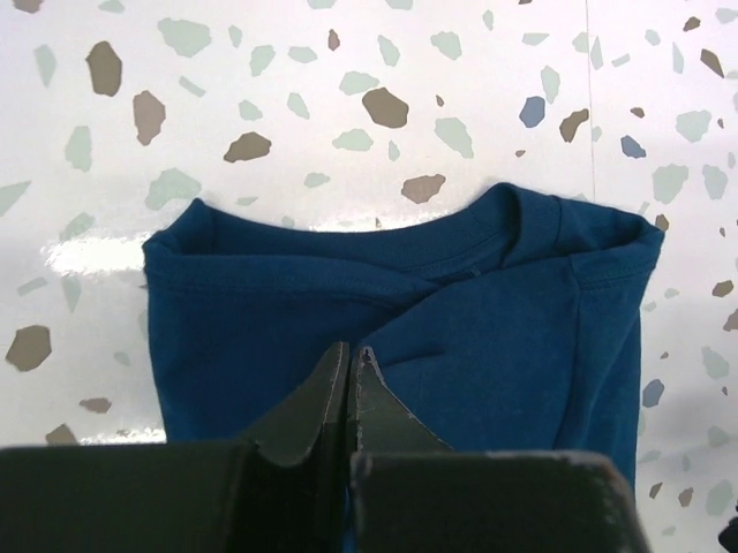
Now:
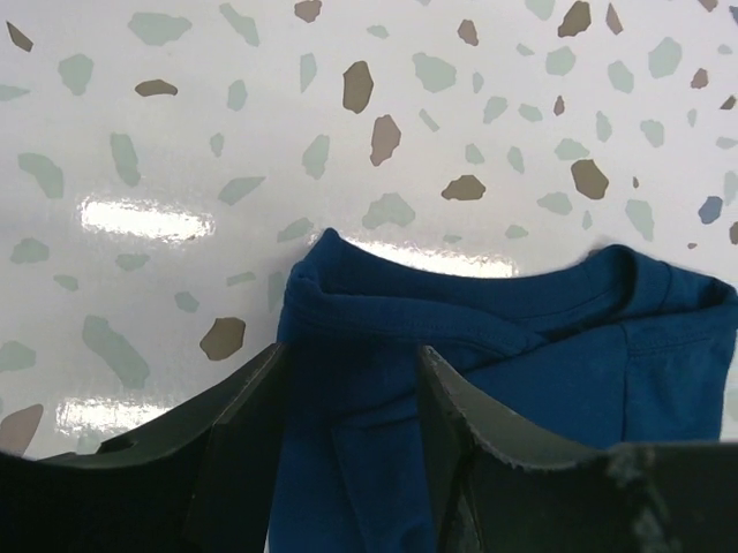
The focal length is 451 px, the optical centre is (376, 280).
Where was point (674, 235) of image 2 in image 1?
[496, 146]
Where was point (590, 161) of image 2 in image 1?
[383, 89]
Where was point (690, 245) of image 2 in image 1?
[518, 153]
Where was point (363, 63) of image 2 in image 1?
[105, 43]
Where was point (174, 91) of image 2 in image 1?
out of view
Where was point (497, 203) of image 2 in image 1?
[288, 154]
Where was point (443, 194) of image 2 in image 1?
[226, 157]
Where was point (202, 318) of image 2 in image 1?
[1, 333]
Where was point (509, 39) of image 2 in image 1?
out of view
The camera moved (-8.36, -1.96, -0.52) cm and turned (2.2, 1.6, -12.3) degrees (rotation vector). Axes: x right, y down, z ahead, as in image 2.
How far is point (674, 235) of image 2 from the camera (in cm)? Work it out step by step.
Match in image 1: (496, 146)
Lens distortion: small
Without the rotation = (496, 146) rotated by (-2.2, -1.6, 12.3) degrees = (505, 192)
Disparity in x = 505 - 674 = -169 px
Pixels from centre = 505 - 376 = 129 px
Depth = (focal length * move right - pixels from centre * move ahead) / disparity = (451 * (-8.36) - 129 * (-0.52)) / (-169) = (-3770.36 - (-67.08)) / (-169) = -3703.28 / (-169) = 21.9 cm
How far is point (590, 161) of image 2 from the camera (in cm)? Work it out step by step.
Match in image 1: (383, 89)
Lens distortion: small
Without the rotation = (383, 89) rotated by (-2.2, -1.6, 12.3) degrees = (409, 114)
Disparity in x = 409 - 590 = -181 px
Pixels from centre = 409 - 376 = 33 px
Depth = (focal length * move right - pixels from centre * move ahead) / disparity = (451 * (-8.36) - 33 * (-0.52)) / (-181) = (-3770.36 - (-17.16)) / (-181) = -3753.2 / (-181) = 20.7 cm
